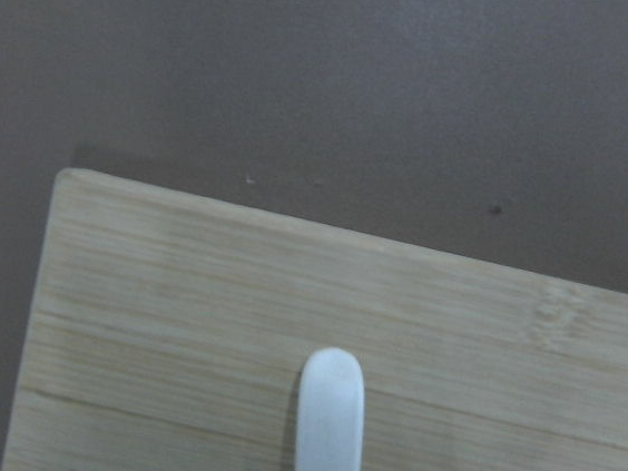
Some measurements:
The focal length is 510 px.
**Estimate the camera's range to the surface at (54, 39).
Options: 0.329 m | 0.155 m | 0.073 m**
0.155 m

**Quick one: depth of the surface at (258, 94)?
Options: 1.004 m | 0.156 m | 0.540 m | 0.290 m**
0.156 m

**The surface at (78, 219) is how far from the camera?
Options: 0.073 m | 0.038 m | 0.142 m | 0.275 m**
0.142 m

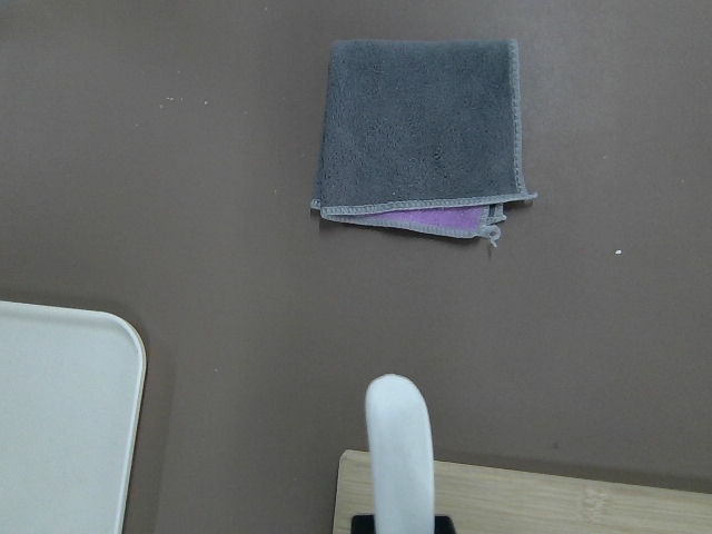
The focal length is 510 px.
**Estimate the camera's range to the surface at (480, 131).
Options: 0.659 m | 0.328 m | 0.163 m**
0.328 m

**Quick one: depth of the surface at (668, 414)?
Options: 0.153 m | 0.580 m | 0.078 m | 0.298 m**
0.298 m

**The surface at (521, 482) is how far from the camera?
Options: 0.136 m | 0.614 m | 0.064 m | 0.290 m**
0.290 m

